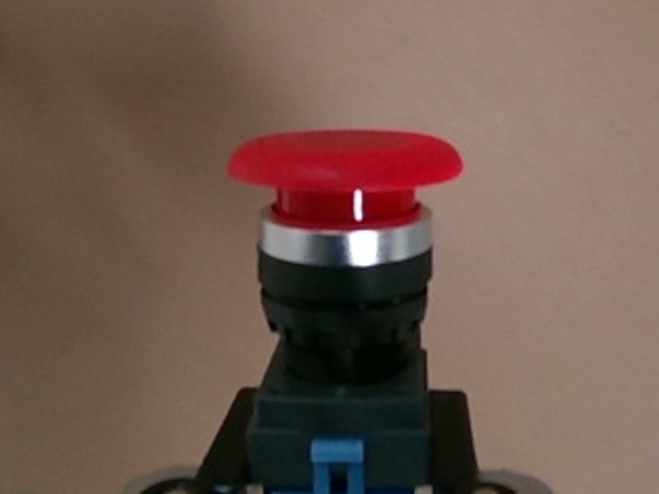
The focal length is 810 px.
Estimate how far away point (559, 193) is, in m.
0.39
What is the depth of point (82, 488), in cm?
39.0
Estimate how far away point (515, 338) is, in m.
0.40
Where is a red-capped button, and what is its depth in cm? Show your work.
Position in the image: (342, 178)
Endpoints: (241, 180), (444, 180)
Apparent size = 444 - 241 = 203 px
Real size: about 3.3 cm
Depth = focal length * real size / apparent size = 810 * 3.3 / 203 = 13.2 cm
